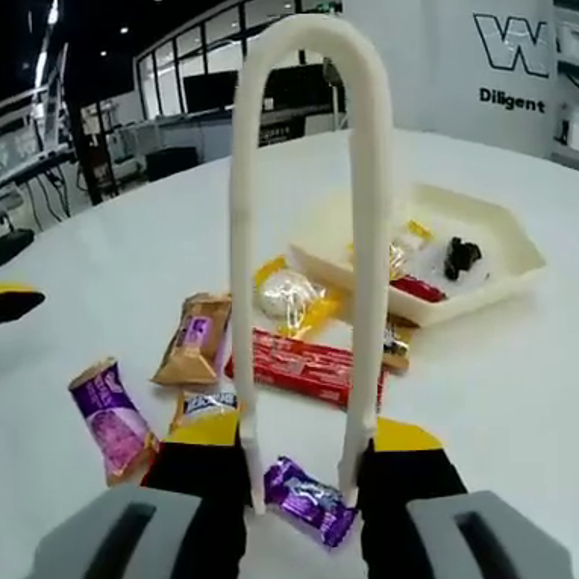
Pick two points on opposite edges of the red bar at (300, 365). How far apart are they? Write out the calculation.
True size ~ 2.7 cm
Opposite edges: (295, 390), (306, 342)
Size in pixels = sqrt((306 - 295)**2 + (390 - 342)**2) = 49 px
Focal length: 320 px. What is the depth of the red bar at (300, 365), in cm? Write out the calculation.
Distance = focal length * true size / size in pixels = 320 * 2.7 / 49 = 17.6 cm
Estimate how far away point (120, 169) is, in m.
3.635
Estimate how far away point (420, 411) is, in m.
0.145
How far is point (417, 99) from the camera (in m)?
2.034
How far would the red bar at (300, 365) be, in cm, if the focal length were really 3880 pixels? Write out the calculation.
Distance = focal length * true size / size in pixels = 3880 * 2.7 / 49 = 213.8 cm
